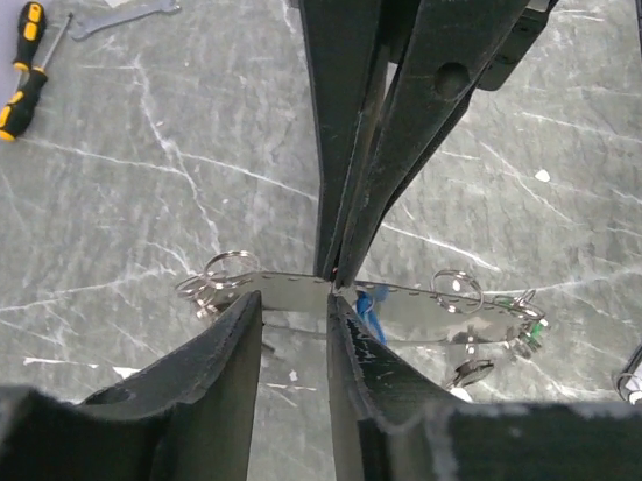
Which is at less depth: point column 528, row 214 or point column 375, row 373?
point column 375, row 373

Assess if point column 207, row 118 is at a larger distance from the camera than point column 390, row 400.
yes

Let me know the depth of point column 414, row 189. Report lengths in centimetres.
41.4 centimetres

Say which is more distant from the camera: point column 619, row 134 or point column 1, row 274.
point column 1, row 274

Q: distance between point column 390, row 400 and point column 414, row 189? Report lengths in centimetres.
35.2 centimetres

